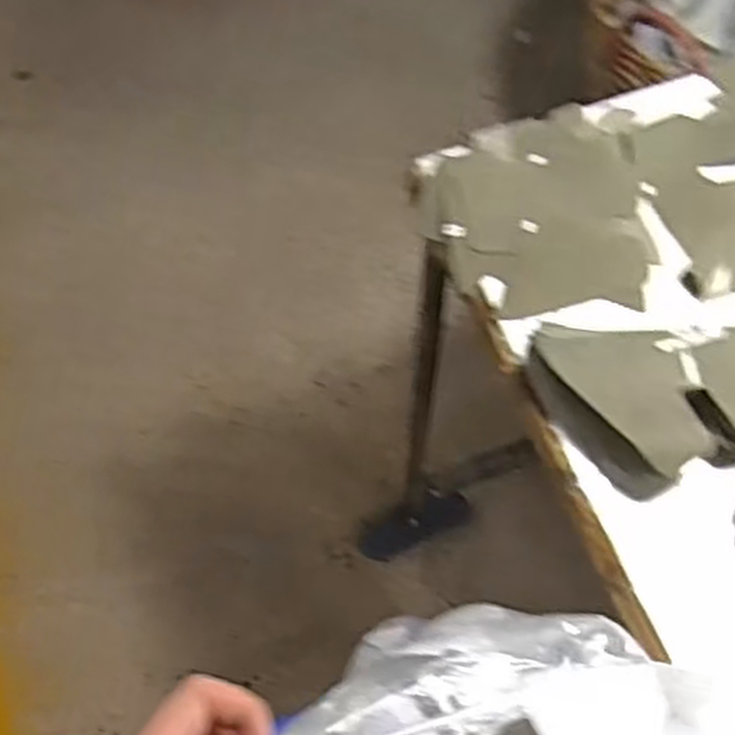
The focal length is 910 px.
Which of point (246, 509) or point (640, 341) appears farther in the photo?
point (246, 509)

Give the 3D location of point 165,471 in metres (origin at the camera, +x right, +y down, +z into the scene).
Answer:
(-0.347, 0.179, 1.545)

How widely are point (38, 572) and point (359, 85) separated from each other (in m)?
1.18

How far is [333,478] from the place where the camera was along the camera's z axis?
153.7 centimetres

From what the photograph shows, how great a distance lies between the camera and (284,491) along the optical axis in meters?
1.53

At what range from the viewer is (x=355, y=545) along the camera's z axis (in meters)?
1.48

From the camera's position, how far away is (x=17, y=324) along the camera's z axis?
164.4cm

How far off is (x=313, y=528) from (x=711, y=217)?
933 mm

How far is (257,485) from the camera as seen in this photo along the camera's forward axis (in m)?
1.53

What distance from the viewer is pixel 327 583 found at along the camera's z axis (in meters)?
1.45

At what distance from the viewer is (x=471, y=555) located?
1.45m

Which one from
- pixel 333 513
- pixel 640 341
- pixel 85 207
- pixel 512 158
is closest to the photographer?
pixel 640 341

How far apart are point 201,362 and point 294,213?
0.37 meters

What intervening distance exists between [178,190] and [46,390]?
499 mm

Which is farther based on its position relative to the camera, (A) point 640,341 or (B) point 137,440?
(B) point 137,440

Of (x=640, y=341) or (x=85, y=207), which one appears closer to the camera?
(x=640, y=341)

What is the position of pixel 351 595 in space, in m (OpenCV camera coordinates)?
(-0.026, 0.363, 1.432)

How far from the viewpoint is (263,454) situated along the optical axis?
1557mm

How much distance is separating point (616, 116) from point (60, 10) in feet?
5.46

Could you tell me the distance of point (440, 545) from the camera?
4.802 ft

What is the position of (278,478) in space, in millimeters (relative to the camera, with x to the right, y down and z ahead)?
(-151, 189, 1538)

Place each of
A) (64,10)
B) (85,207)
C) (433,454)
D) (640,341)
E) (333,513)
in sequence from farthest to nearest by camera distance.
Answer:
(64,10) → (85,207) → (333,513) → (433,454) → (640,341)

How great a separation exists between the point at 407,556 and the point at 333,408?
0.30 m
